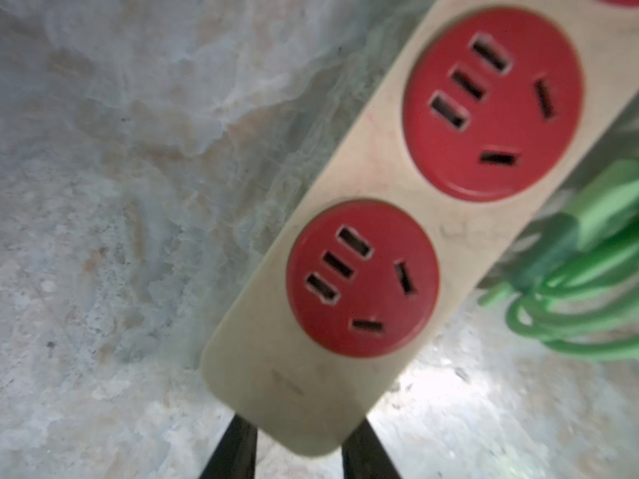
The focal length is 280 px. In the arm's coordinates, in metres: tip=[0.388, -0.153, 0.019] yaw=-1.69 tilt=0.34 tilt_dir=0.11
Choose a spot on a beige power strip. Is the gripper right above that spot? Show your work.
Beige power strip: pixel (623, 34)
Where the gripper would land: (300, 386)
Gap right in the image ≈ 0.074 m
Gap up in the image ≈ 0.099 m
Image right, in the arm's axes = (cos(yaw), sin(yaw)) = (cos(-1.69), sin(-1.69)) = (-0.119, -0.993)
Image up, in the arm's axes = (-sin(yaw), cos(yaw)) = (0.993, -0.119)
Move = gap right × image right + gap up × image up = 0.074 × (-0.119, -0.993) + 0.099 × (0.993, -0.119) = (0.090, -0.085) m
Target = tip + move = (0.388, -0.153) + (0.090, -0.085) = (0.478, -0.238) m
Length of the move = √(0.090² + (-0.085)²) = 0.124 m
Lined up (within 0.02 m)? 0.124 ≥ 0.02, so no
